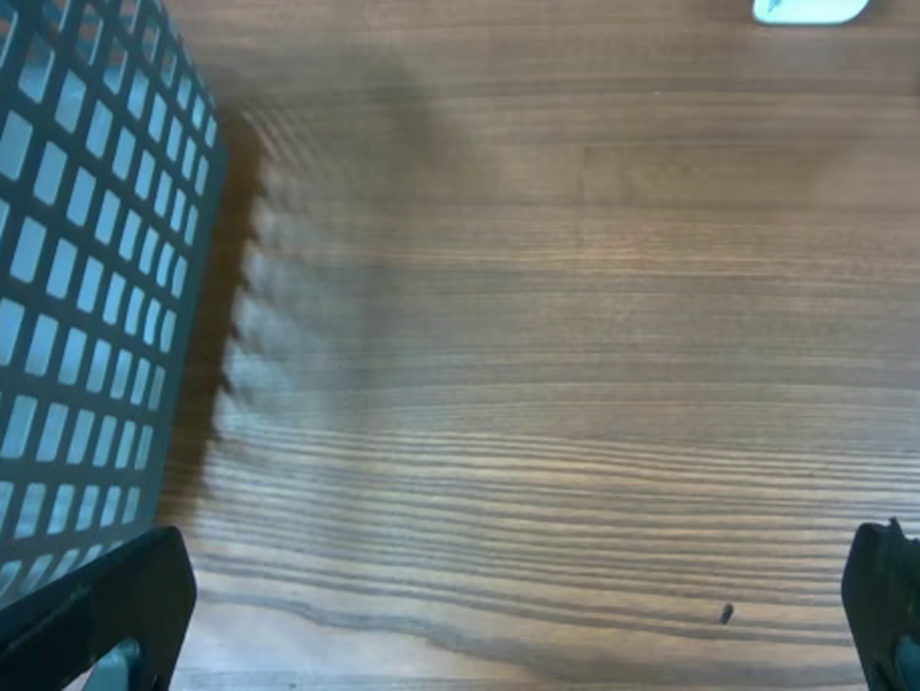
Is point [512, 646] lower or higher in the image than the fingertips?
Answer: lower
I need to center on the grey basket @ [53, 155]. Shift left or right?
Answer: left
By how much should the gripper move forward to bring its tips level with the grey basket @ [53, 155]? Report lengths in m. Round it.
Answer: 0.22m
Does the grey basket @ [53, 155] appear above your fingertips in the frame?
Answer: yes
